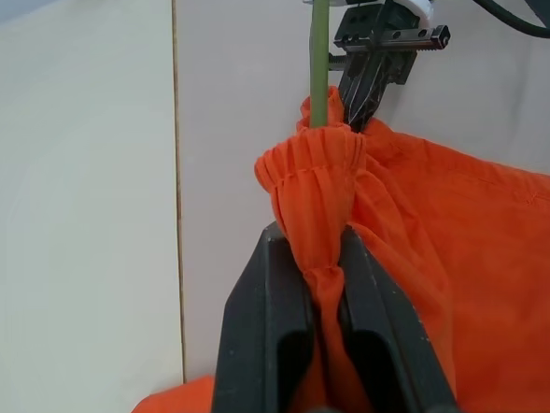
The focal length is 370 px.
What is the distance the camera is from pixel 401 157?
0.907ft

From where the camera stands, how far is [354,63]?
261 mm

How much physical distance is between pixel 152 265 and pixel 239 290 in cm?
30.7

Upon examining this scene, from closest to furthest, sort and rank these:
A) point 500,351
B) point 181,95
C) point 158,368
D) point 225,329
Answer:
point 225,329 < point 500,351 < point 158,368 < point 181,95

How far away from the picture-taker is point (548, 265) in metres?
0.24

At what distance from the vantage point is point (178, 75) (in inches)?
18.29

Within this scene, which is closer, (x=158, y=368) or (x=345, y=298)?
(x=345, y=298)

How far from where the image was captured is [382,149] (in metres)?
0.27

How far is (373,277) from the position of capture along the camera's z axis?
0.07 meters

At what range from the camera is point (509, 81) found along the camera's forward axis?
0.32 m

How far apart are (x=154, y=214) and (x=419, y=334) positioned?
0.35 m

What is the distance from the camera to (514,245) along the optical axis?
244mm

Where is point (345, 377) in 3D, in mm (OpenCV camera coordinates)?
(13, 30, 65)

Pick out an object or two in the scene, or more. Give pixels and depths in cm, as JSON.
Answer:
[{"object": "waistband", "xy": [312, 171], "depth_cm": 7.4}]

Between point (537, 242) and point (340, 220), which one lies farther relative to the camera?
point (537, 242)

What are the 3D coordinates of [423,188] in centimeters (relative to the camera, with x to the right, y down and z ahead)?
(10.7, -1.3, 26.5)

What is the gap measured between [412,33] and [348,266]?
0.22 metres
